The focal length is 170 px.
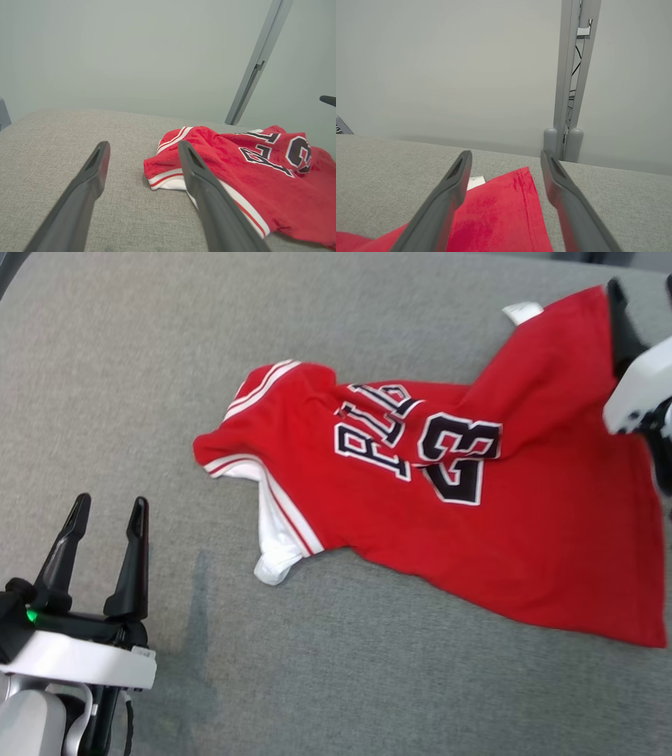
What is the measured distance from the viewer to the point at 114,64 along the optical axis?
23.97 inches

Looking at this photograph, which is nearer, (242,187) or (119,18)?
(242,187)

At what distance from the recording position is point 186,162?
8.8 cm

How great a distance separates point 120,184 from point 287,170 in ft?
0.701

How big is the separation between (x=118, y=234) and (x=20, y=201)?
0.116 meters

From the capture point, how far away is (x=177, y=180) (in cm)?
21.8

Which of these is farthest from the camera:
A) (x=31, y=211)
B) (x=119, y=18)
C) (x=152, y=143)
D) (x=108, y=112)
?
(x=119, y=18)

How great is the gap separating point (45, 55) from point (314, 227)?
785mm

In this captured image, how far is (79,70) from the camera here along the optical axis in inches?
23.76

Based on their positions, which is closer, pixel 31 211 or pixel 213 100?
pixel 31 211

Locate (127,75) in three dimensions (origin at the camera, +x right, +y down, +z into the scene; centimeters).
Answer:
(-14.9, -18.7, 63.2)

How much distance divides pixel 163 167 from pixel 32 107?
0.724 meters

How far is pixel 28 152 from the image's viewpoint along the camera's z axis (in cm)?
23.5

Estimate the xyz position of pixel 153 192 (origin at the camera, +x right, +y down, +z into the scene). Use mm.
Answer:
(-18, 82, 210)

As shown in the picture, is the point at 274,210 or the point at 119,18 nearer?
the point at 274,210

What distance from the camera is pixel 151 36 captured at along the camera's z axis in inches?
22.88

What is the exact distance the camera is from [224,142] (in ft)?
0.744

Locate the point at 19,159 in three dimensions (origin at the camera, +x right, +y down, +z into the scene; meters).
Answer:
(-0.212, 0.048, 0.218)

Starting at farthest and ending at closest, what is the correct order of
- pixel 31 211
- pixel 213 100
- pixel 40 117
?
pixel 213 100 > pixel 40 117 > pixel 31 211

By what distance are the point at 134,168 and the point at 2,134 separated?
25.8 centimetres

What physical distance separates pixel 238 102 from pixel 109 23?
1.835ft

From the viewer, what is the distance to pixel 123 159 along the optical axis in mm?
250

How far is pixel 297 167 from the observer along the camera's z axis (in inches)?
9.47
